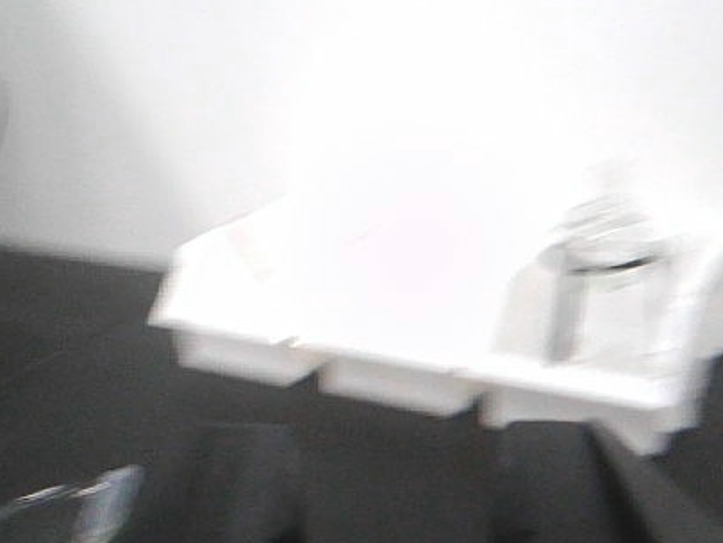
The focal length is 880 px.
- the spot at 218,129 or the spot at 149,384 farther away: the spot at 218,129
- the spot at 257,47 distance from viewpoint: 975 mm
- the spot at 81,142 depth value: 1177 mm
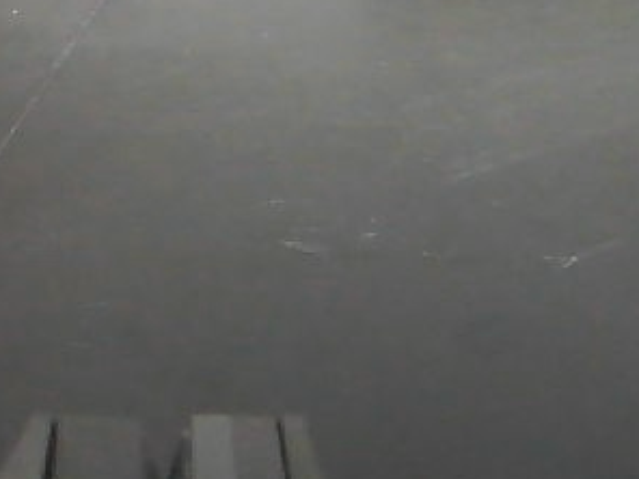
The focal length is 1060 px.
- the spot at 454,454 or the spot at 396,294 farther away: the spot at 396,294
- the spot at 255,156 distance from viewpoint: 468 mm
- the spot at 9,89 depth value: 540 mm
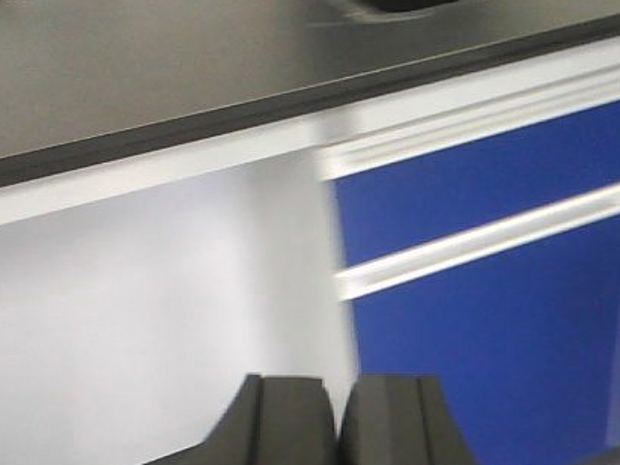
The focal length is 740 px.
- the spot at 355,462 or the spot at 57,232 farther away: the spot at 57,232
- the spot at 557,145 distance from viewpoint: 753 mm
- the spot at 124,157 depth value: 599 mm
